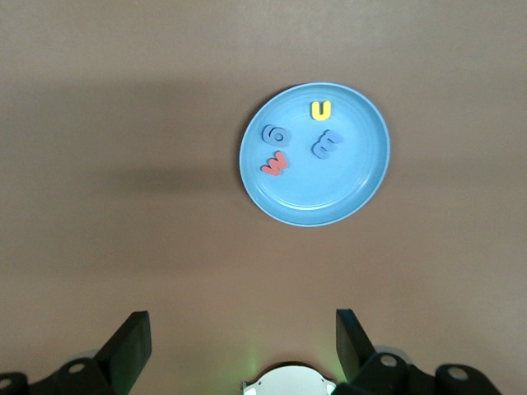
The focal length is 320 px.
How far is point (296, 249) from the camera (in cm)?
50.1
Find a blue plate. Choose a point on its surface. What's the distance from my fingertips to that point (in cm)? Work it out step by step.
Where the fingertips would meet: pixel (244, 314), depth ≈ 16.4 cm
Blue plate: pixel (315, 148), depth ≈ 42.0 cm
Ahead = object depth - fingertip depth = 42.0 - 16.4 = 25.6 cm
Right of the fingertips ≈ 7.7 cm
Down from the fingertips ≈ -12.6 cm
Straight-line distance = √(ahead² + right² + down²) = √(25.6² + 7.7² + (-12.6)²) = 29.6 cm
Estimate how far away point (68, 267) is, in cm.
49.1
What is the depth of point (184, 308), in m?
0.539
